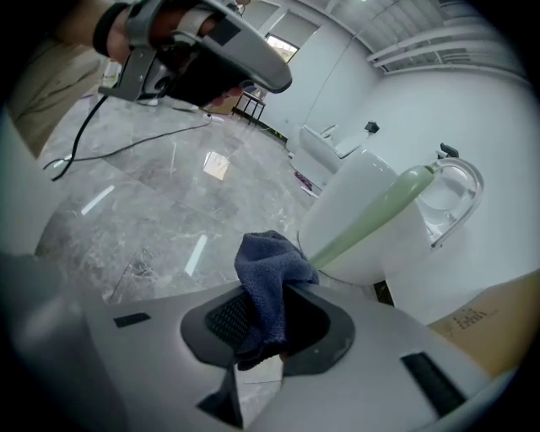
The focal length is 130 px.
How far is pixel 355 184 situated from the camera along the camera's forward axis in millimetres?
331

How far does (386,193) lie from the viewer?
0.858ft

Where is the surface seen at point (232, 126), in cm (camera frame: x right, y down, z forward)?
(-43.5, -101.3, 122.6)

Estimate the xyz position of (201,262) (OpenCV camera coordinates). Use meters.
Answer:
(-0.175, 0.114, 0.286)

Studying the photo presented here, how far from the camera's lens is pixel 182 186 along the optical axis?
0.391 meters

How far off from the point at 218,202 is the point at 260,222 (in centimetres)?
17.5

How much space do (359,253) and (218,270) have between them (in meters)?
0.447

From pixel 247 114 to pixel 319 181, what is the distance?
2.041 meters

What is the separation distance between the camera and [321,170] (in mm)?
1297

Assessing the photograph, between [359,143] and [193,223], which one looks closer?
[193,223]

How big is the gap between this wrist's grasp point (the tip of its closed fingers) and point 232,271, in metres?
0.250

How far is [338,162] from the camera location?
1.166m

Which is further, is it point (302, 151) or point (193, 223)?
point (302, 151)

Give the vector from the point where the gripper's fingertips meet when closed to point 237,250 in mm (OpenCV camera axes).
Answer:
(-93, 45, 260)

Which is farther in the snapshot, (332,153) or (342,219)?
(332,153)

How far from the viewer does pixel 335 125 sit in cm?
160.8

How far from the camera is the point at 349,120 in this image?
6.009 feet

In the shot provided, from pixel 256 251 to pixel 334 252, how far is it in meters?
0.392

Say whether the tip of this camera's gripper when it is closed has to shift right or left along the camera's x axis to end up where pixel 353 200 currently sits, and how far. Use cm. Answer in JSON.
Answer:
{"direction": "right", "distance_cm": 24.8}

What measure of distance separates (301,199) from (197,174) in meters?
0.668

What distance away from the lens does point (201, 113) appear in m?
1.036

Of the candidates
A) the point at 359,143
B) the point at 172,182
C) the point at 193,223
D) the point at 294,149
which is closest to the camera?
the point at 193,223

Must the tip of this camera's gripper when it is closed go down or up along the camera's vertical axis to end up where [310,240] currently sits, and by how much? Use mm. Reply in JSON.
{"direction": "down", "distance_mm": 41}

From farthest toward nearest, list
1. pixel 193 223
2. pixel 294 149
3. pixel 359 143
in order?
1. pixel 294 149
2. pixel 359 143
3. pixel 193 223

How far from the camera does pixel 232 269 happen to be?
321mm

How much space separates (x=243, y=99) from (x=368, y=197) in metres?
2.811

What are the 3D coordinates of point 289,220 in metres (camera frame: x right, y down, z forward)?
(0.092, 0.017, 0.625)
